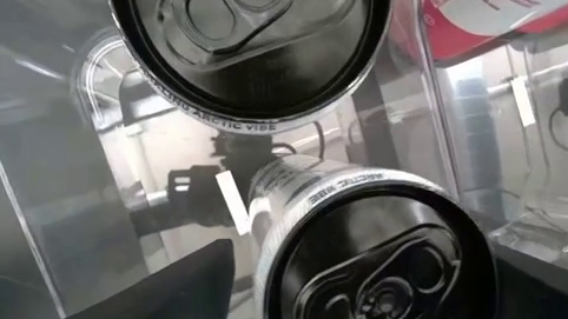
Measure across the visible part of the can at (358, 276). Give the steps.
Real span: about 5.3 cm
Edge pixels: (255, 276), (495, 276)
Span in the image = 495 - 255 = 240 px
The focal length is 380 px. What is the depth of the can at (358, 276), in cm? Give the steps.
Distance = focal length * real span / span in the image = 380 * 5.3 / 240 = 8.4 cm
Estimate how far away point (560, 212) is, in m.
0.267
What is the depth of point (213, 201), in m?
0.227
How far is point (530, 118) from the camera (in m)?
0.250
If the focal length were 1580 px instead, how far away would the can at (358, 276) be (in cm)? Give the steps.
Distance = focal length * real span / span in the image = 1580 * 5.3 / 240 = 34.9 cm
